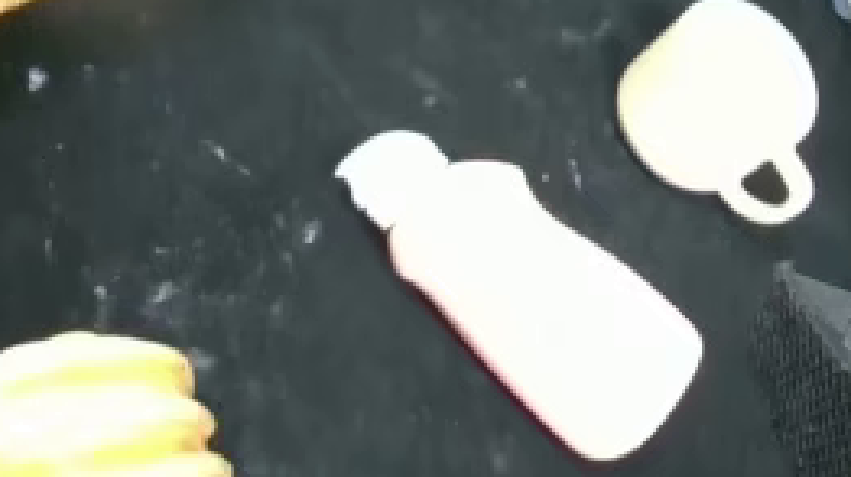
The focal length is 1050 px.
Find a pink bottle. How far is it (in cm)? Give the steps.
Location: (566, 322)
Endpoints: (382, 138), (664, 420)
Apparent size = √((664 - 382)² + (420 - 138)²) = 399 px
True size ≈ 11.5 cm
Depth = focal length × true size / apparent size = 1050 × 11.5 / 399 = 30.3 cm
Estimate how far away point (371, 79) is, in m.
0.339
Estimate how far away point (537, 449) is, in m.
0.315
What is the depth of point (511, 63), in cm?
35.9
